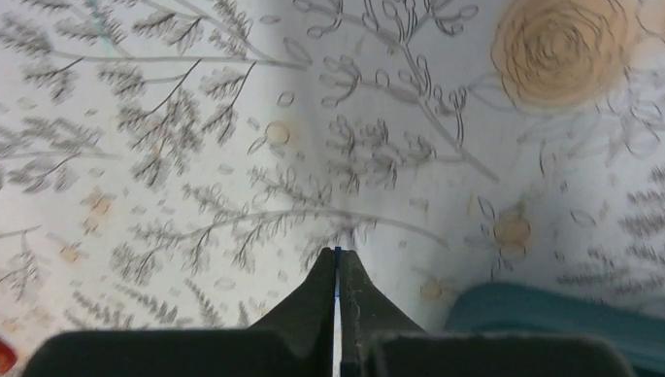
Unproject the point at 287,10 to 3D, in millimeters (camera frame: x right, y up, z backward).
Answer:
(-14, 57, -136)

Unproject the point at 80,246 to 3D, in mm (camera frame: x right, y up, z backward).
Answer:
(-123, -28, -206)

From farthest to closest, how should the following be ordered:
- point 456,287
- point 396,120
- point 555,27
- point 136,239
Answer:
1. point 136,239
2. point 456,287
3. point 396,120
4. point 555,27

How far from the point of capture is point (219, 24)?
5.60 inches

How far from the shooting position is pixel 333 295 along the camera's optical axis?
0.097m

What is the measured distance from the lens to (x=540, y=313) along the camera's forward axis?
0.150 meters

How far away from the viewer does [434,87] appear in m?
0.137

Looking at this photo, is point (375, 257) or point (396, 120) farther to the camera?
point (375, 257)

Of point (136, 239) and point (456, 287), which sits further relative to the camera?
point (136, 239)

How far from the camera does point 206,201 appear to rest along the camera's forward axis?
0.581ft

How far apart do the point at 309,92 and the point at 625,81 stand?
0.323 feet

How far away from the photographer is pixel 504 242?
157 millimetres

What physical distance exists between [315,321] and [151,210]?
131 millimetres

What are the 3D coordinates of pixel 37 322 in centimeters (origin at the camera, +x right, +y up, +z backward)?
(-17.1, -7.8, -24.2)

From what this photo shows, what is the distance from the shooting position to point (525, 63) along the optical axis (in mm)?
128

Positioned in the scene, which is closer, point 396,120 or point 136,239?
point 396,120

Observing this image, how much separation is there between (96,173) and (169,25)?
76mm

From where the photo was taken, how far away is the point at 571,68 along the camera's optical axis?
12.6cm

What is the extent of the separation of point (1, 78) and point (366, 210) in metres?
0.155

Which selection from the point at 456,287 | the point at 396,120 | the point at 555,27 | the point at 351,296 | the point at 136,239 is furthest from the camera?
the point at 136,239

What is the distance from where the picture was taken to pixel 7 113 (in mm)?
178

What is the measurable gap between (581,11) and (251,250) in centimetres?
14.7

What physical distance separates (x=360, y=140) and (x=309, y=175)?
25 millimetres
